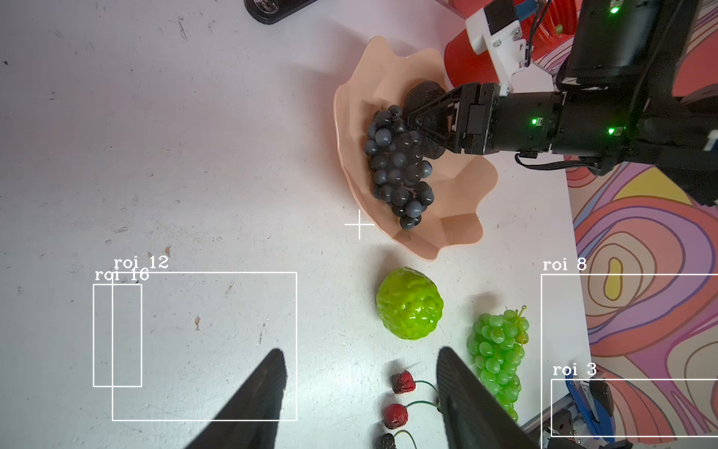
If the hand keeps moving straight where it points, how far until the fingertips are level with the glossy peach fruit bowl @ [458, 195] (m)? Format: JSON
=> {"answer_m": 0.274}
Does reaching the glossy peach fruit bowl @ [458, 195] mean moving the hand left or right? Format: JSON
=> {"answer": "right"}
